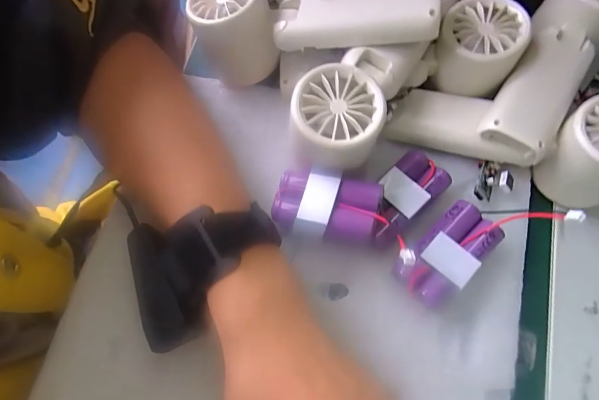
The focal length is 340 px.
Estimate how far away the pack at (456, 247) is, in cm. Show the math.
Opposite edges: (408, 290), (491, 221)
Physical size ≈ 6.9 cm
Size in the image = √((491 − 408)² + (290 − 221)²) = 108 px
Depth = focal length × physical size / size in the image = 340 × 6.9 / 108 = 21.7 cm
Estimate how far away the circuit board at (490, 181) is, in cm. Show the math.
Opposite edges: (487, 160), (487, 202)
Physical size ≈ 2.8 cm
Size in the image = 202 − 160 = 42 px
Depth = focal length × physical size / size in the image = 340 × 2.8 / 42 = 22.7 cm
